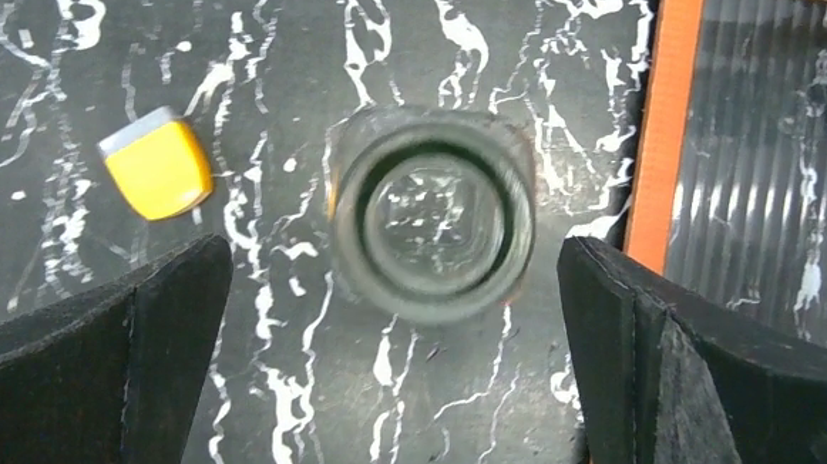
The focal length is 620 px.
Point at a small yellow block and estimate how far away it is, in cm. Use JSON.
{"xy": [153, 154], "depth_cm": 32.6}
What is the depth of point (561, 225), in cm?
34.7
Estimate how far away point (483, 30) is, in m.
0.349
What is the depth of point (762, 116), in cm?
34.4
